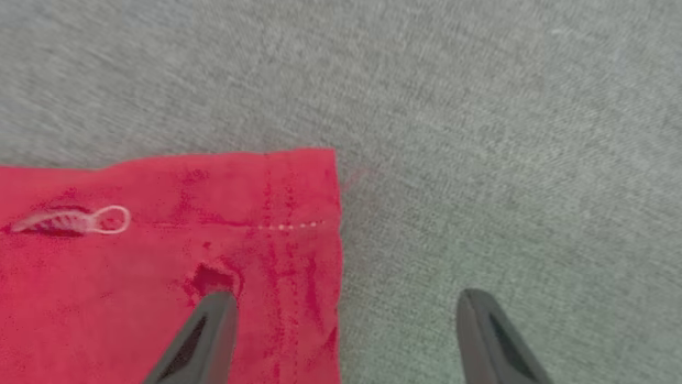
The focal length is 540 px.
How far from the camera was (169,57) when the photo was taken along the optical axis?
0.152 meters

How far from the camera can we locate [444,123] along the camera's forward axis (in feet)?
0.516

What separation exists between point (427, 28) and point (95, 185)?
10.2 centimetres

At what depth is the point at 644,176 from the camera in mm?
162

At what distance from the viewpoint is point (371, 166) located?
5.98 inches

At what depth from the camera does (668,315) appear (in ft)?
0.508

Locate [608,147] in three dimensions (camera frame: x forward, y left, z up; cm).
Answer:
(16.2, -7.9, 1.3)

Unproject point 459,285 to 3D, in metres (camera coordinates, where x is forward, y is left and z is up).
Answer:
(0.149, -0.032, -0.026)

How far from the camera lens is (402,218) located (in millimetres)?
151

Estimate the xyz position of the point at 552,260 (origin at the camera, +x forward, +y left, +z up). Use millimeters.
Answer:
(153, -59, -19)

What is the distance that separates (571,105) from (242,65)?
97 millimetres

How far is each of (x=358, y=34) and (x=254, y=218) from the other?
6.4 cm

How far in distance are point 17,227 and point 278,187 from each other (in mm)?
63

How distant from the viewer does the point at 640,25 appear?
173 mm

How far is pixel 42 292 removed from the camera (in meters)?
0.127

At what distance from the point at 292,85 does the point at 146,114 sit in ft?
0.133

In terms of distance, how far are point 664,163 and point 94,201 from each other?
0.160 m

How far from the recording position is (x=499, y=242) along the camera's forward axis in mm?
153
